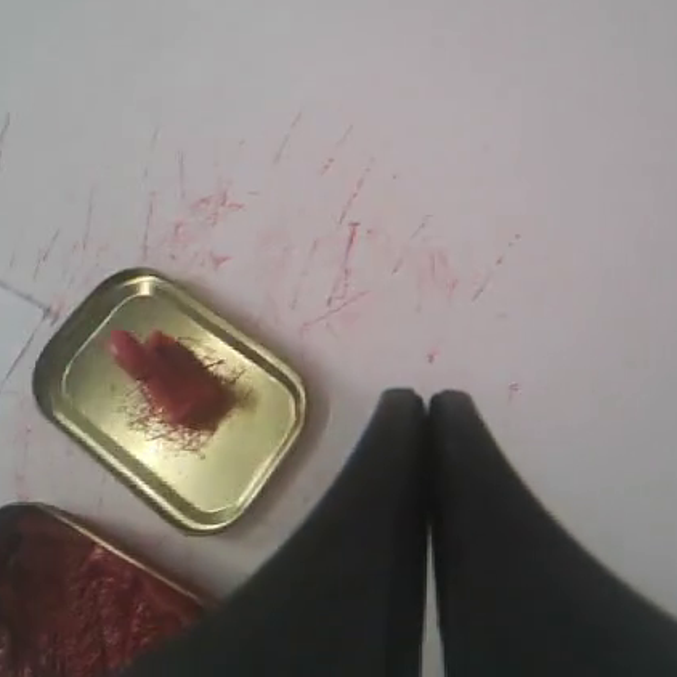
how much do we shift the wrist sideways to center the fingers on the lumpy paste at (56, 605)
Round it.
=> 15 cm to the left
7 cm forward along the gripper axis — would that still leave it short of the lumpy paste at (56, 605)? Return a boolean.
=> True
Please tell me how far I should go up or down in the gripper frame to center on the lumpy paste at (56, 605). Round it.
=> 18 cm down
